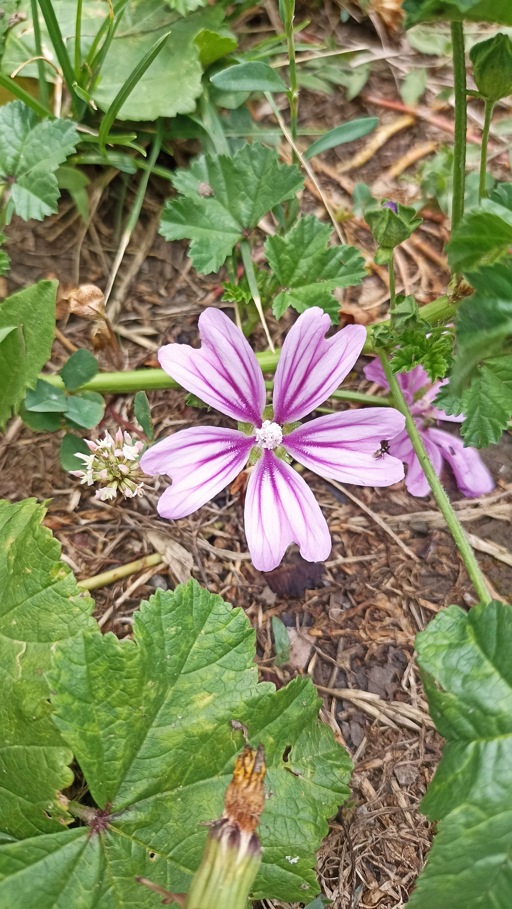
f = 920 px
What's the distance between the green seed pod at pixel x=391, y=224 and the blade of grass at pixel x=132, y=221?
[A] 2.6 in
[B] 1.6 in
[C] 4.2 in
A
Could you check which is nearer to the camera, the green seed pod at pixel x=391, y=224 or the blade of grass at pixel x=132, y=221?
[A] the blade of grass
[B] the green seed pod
B
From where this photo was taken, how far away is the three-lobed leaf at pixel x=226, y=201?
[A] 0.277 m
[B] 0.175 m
B
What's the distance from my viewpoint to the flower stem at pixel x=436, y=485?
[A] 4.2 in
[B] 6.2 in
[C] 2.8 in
B
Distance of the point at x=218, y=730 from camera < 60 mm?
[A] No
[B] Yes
A
